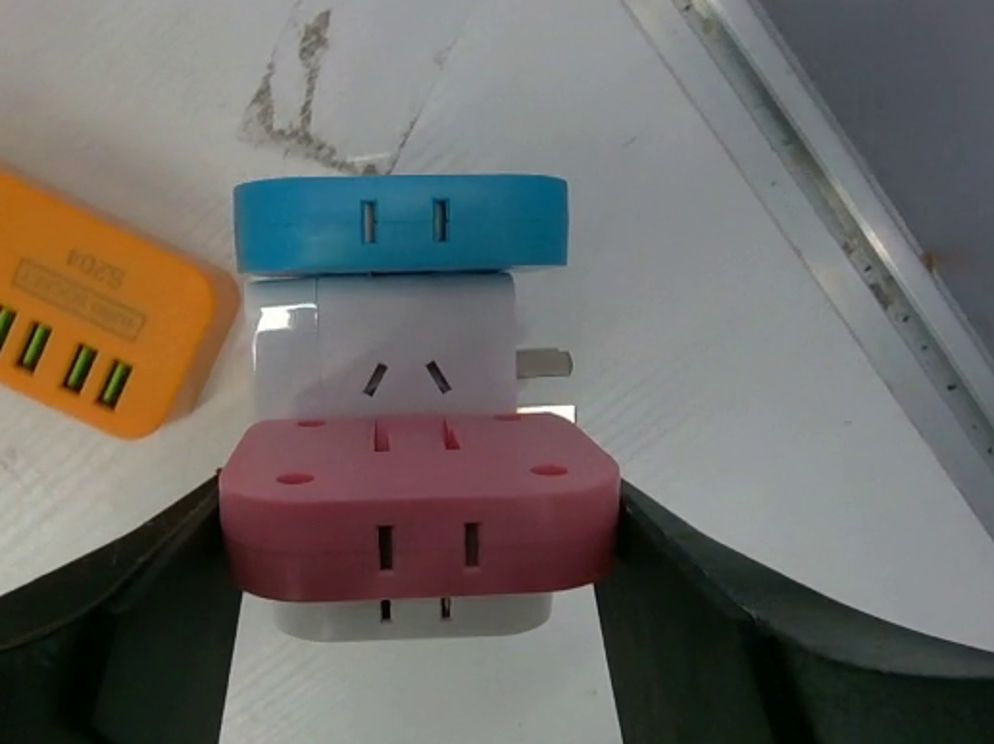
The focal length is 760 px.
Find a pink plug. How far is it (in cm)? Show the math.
Pixel: (406, 506)
Edge pixels: (222, 512), (618, 502)
Size in the image = √((618 - 222)² + (512 - 502)²) = 396 px
Physical size ≈ 6.1 cm
Distance from the camera = focal length × physical size / size in the image = 760 × 6.1 / 396 = 11.7 cm
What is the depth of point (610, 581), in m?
0.129
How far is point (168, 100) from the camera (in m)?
0.211
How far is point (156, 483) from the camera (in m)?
0.225
